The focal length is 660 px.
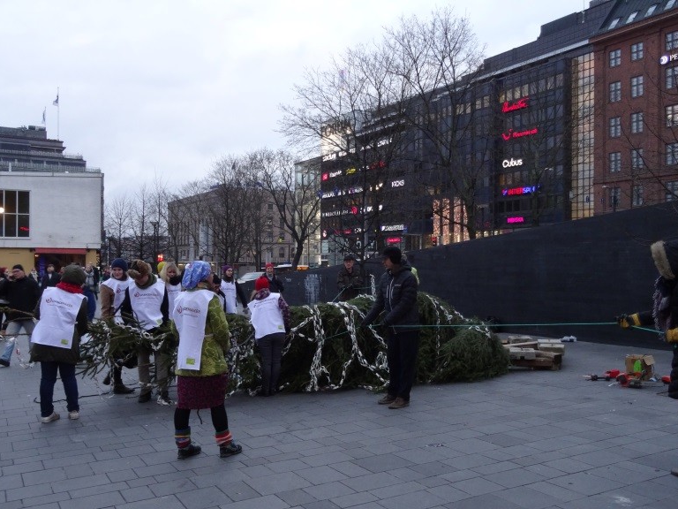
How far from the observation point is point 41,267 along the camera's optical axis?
3711 cm

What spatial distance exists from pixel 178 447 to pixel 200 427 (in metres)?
1.30

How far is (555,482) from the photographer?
208 inches

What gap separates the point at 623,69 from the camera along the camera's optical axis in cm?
5550

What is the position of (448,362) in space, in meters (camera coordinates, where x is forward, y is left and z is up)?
(10.15, -1.69, -1.67)

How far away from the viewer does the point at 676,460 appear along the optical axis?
588cm

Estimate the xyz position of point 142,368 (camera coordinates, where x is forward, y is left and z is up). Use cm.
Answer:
(892, 267, -156)

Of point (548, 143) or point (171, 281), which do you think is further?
point (548, 143)

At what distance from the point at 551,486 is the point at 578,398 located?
12.7 ft

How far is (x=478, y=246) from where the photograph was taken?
18.5 metres

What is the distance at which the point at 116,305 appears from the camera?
364 inches

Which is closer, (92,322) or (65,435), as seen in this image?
(65,435)

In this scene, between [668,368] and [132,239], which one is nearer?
[668,368]

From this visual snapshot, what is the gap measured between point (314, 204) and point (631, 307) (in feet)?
112

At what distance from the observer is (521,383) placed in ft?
32.9

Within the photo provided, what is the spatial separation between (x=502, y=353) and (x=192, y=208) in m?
50.5

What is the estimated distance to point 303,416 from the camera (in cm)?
788

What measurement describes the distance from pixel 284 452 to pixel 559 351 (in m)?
6.82

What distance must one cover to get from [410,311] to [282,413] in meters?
2.03

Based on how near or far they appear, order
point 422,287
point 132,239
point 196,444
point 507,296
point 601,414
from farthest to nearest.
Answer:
point 132,239, point 422,287, point 507,296, point 601,414, point 196,444

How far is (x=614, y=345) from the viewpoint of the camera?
47.1 feet

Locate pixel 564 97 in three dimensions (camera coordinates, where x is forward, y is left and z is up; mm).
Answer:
(43321, -14887, 10343)

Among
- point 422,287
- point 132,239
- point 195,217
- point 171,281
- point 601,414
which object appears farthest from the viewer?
point 195,217
